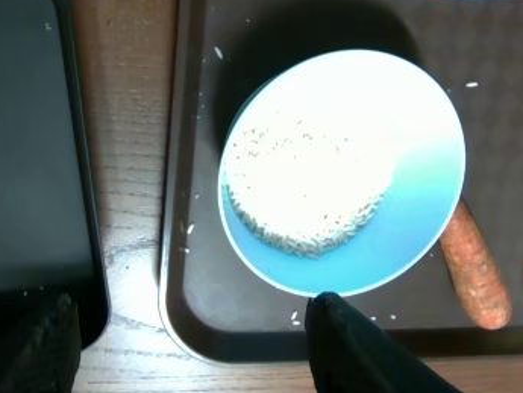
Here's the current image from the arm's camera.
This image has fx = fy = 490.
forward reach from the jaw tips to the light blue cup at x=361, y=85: 16.1 cm
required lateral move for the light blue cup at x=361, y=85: right
